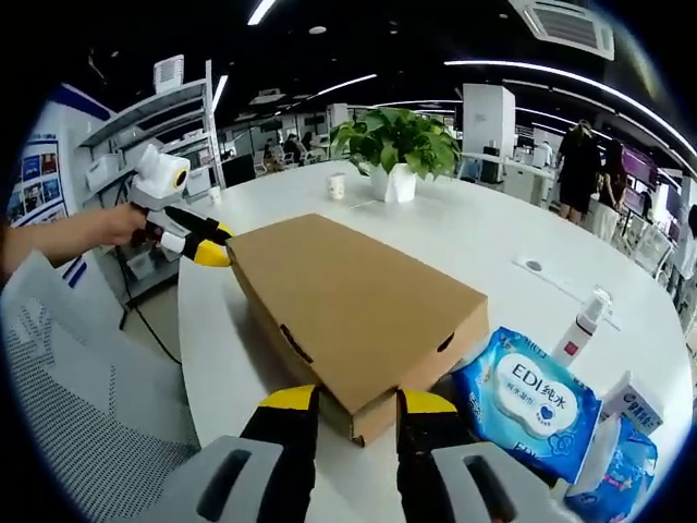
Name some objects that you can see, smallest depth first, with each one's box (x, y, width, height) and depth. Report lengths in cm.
1. green potted plant: [330, 108, 130, 94]; 50.1 cm
2. paper cup: [328, 173, 17, 27]; 69.8 cm
3. paper cup: [208, 186, 13, 19]; 92.7 cm
4. small white box: [186, 167, 25, 29]; 159.8 cm

